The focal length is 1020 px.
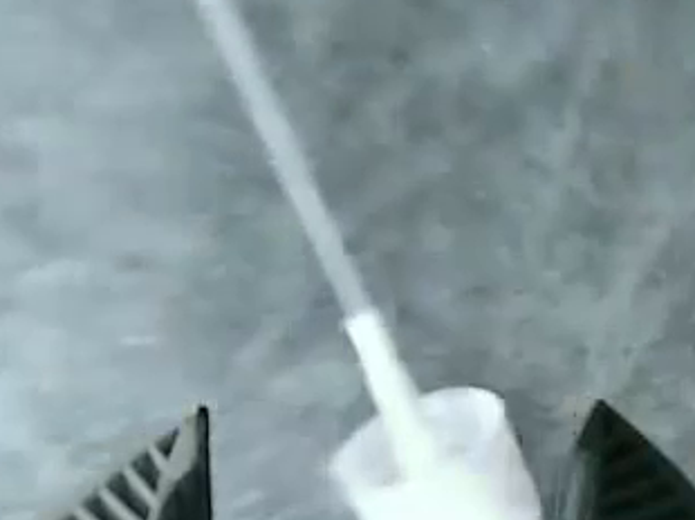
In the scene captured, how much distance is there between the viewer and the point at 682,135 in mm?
119

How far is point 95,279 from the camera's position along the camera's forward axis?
0.387 feet

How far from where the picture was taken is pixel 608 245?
4.77 inches

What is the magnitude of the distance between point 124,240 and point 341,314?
0.03 metres

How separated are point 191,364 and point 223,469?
0.58 inches

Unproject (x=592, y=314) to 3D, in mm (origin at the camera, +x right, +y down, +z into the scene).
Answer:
(29, 7, 124)

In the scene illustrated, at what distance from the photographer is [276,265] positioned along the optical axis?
0.390ft

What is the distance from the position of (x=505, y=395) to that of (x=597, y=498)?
0.02m

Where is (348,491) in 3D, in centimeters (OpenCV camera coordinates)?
(0.0, 2.9, 12.5)

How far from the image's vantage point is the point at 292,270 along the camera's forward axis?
0.12 meters

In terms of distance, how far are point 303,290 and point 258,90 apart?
0.02 metres

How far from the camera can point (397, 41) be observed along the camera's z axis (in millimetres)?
113

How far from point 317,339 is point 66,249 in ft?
0.10

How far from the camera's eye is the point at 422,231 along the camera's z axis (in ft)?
0.39

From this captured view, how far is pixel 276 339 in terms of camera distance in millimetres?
122

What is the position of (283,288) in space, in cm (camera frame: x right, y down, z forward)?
(-0.8, 0.3, 12.0)

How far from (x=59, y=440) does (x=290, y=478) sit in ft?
0.10

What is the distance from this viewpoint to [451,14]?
0.371ft
